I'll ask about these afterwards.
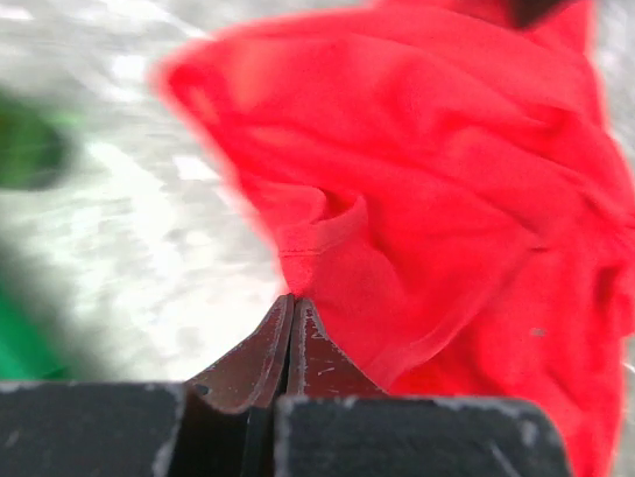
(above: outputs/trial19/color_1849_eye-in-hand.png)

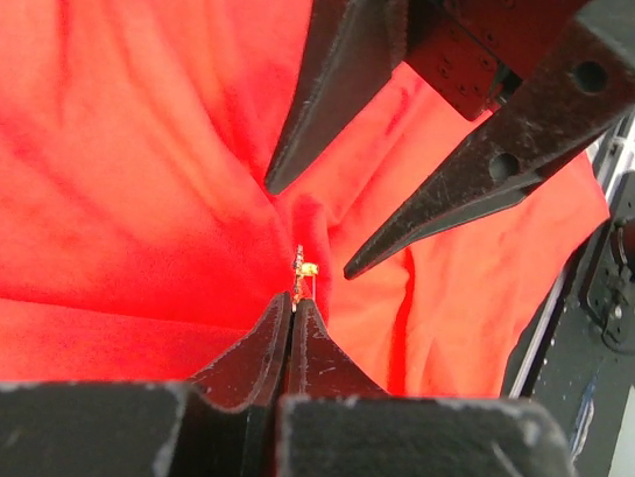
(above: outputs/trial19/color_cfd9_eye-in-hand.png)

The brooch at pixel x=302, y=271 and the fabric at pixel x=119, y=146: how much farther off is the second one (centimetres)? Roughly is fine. 8 cm.
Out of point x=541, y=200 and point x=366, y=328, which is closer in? Point x=366, y=328.
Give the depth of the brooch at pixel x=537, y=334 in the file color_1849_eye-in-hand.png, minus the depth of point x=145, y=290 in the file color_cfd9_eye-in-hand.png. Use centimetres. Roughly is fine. 4 cm.
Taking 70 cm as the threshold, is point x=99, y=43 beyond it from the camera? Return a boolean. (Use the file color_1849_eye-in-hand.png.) False
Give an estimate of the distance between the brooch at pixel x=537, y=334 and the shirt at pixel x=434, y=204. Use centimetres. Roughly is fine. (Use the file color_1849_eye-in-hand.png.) 10 cm.
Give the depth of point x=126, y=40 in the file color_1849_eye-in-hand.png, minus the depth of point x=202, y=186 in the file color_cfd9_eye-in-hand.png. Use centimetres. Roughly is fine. 9 cm.
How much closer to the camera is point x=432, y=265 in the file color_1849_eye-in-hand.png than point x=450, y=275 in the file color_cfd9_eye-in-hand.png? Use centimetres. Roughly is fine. 5 cm.
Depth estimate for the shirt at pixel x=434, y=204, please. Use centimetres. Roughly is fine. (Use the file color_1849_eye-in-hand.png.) 27 cm.
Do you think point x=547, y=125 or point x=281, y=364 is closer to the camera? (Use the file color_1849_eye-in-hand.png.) Point x=281, y=364.
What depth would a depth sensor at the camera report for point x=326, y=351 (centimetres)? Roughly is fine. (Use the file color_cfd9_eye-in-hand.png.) 10 cm.
